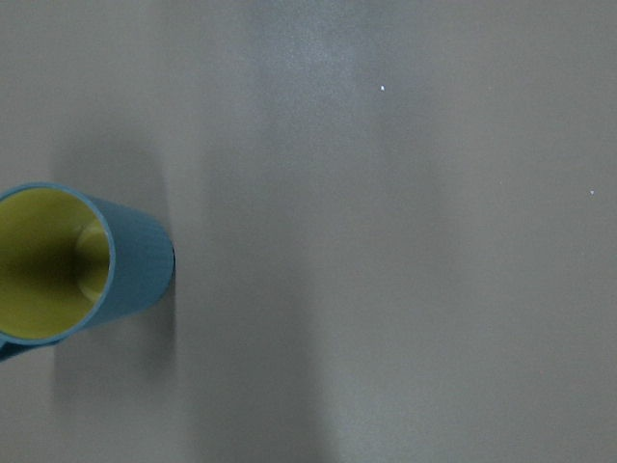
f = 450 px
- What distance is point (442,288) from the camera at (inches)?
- 12.2 inches
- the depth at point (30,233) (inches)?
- 11.0 inches
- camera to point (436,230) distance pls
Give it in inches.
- 12.3 inches
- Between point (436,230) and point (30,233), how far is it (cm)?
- 26.6 centimeters
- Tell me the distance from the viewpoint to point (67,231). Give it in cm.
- 30.7 centimeters
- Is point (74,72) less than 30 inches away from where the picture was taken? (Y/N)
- Y
